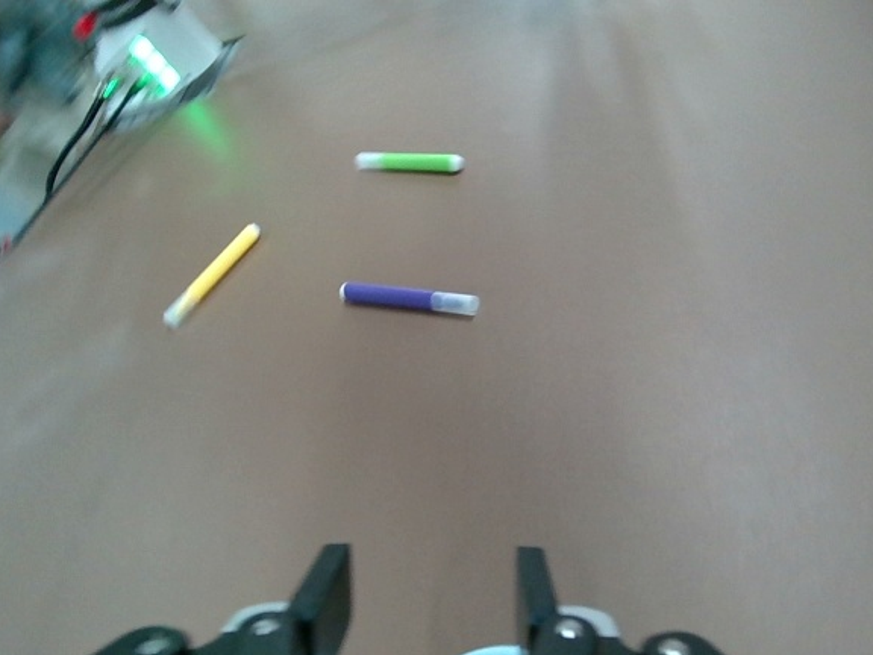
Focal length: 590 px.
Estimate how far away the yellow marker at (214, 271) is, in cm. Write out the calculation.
True size ≈ 13.6 cm
Endpoints: (166, 323), (258, 226)
Size in pixels = √((258 − 166)² + (323 − 226)²) = 134 px
Depth = focal length × true size / size in pixels = 590 × 13.6 / 134 = 59.9 cm
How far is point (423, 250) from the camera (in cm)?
51.1
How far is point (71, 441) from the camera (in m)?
0.528
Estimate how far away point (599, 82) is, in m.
0.567
